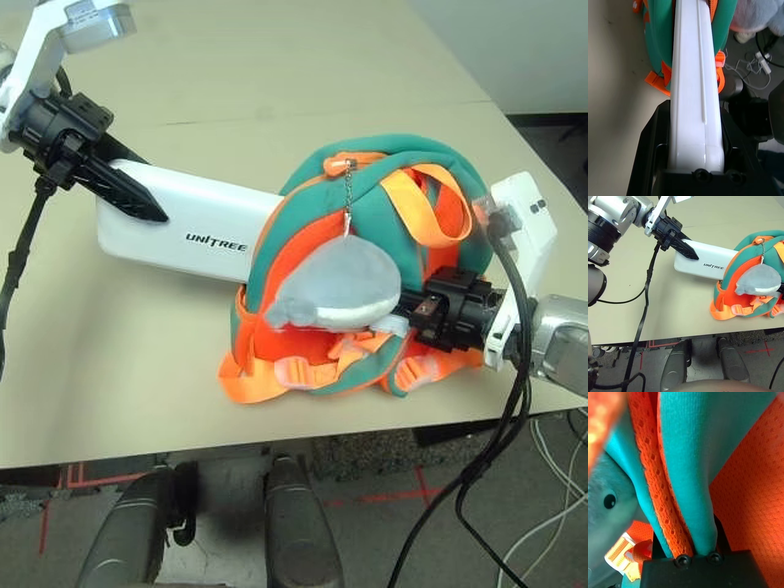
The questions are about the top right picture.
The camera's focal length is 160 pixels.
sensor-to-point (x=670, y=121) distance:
9.3cm
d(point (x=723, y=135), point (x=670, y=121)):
3.1cm
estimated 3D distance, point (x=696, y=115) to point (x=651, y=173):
4.0cm
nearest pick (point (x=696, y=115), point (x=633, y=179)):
point (x=633, y=179)
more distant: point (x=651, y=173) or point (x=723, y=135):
point (x=723, y=135)
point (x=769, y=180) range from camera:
6.4cm
